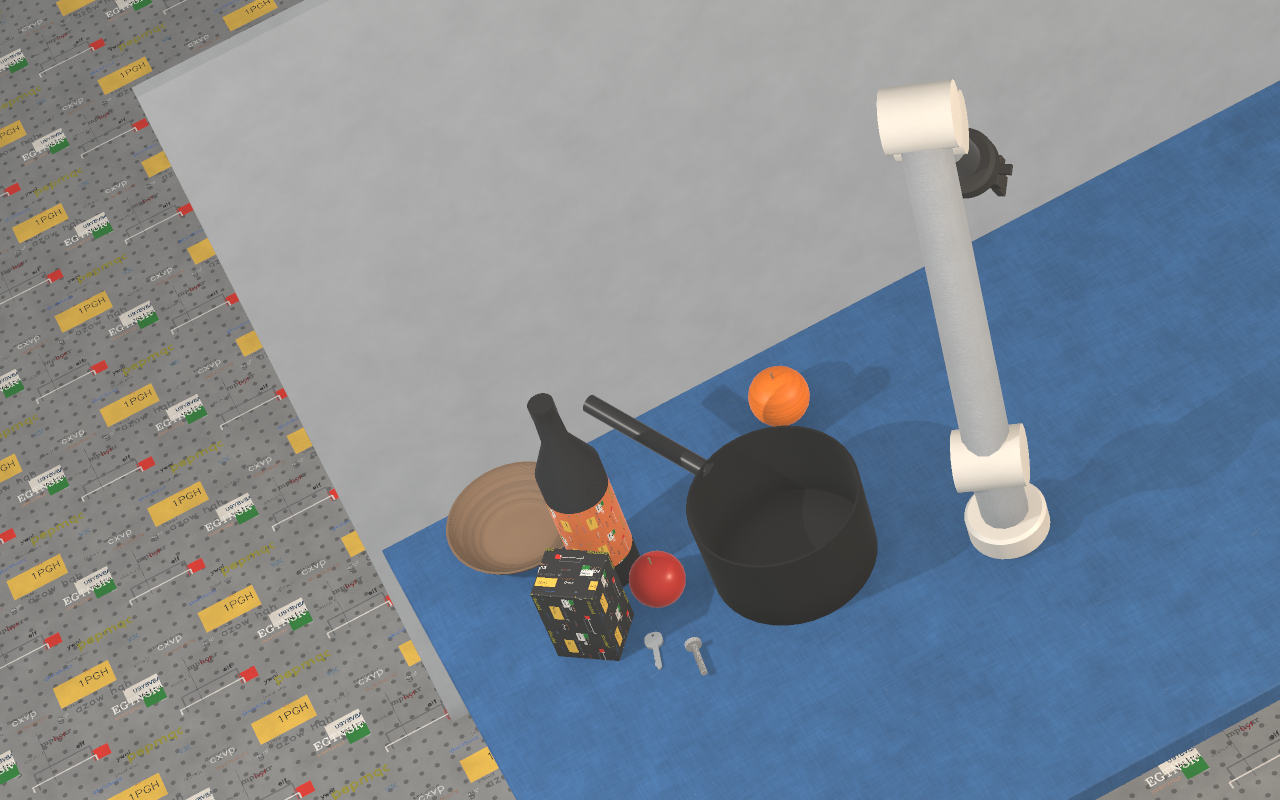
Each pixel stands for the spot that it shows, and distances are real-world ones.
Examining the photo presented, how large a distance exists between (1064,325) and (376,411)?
0.936 metres

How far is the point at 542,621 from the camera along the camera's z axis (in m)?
4.083

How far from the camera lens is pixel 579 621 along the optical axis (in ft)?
13.329

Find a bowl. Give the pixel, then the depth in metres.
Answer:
[502,522], 4.277 metres

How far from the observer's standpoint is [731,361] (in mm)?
4881

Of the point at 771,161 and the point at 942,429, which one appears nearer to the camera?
the point at 942,429

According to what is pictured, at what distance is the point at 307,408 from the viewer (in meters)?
4.609

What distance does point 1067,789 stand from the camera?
385.1 cm

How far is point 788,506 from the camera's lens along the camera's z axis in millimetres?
4185

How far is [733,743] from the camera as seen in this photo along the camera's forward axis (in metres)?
3.997

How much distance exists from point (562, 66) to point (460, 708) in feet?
3.631

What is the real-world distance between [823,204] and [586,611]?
0.920m

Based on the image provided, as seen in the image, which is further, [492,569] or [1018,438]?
[492,569]

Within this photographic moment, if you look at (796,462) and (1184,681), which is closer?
(1184,681)

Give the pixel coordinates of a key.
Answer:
(655, 646)

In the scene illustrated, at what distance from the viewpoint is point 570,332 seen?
4.717 meters

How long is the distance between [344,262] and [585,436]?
0.530 m

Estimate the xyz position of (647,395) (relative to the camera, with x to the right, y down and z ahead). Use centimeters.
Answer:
(1.0, -0.6, 485.6)

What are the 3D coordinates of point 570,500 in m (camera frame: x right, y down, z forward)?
(-0.078, 0.112, 4.047)
